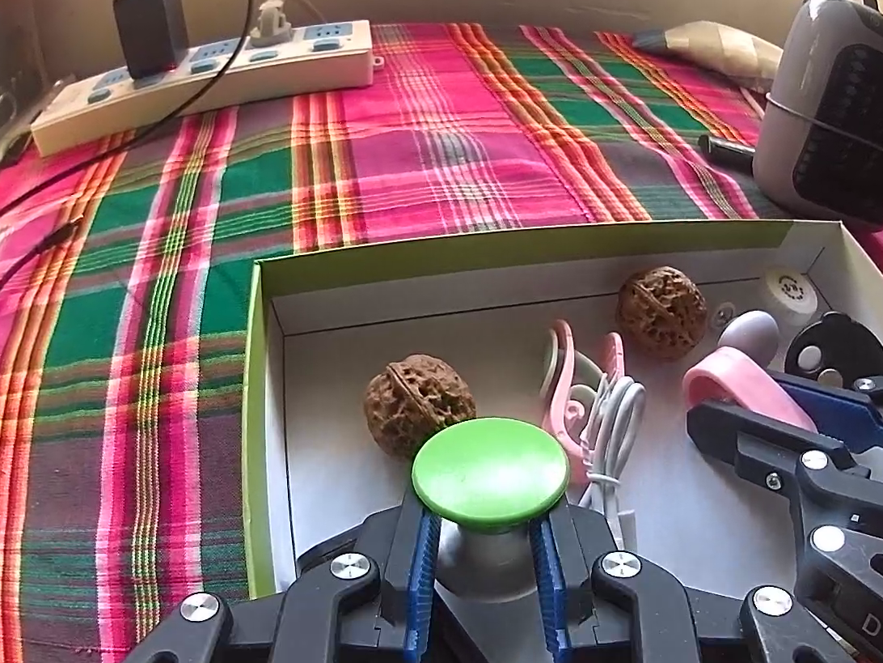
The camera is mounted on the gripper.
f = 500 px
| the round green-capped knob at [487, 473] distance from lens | 10cm |
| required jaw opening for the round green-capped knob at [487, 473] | 3cm |
